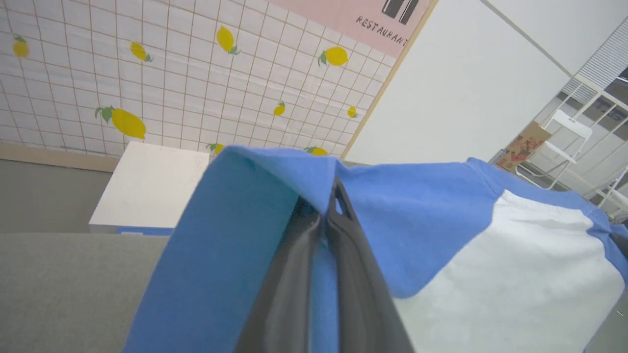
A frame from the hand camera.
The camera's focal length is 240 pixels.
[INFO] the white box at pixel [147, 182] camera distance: 0.627 m.
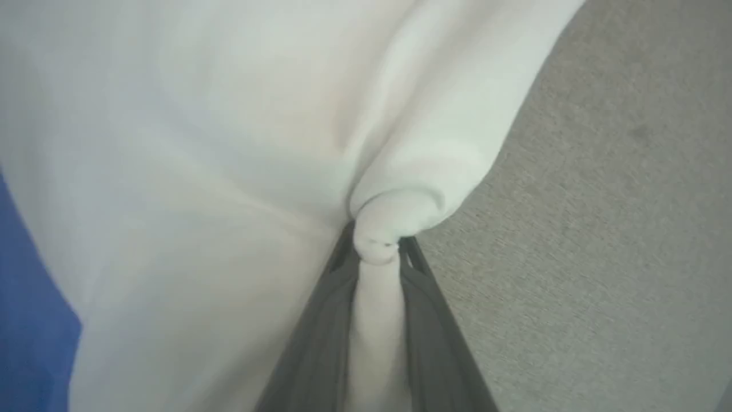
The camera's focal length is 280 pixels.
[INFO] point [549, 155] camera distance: 0.136 m.
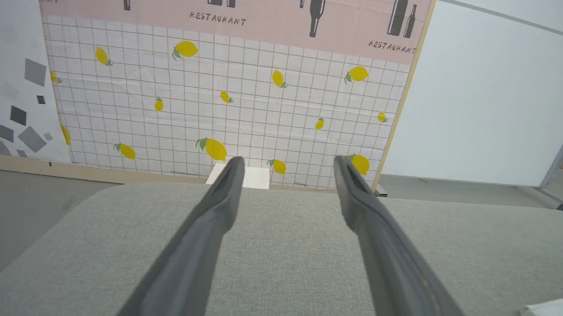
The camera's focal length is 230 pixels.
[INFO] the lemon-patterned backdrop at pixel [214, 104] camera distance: 0.821 m.
